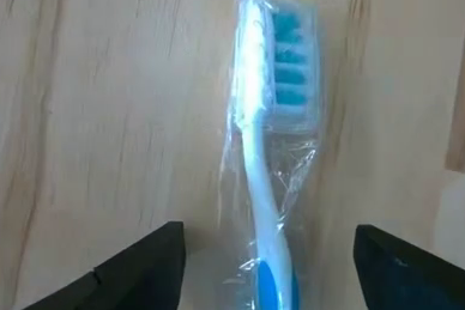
tool tip to the toothbrush: 4.9 centimeters.
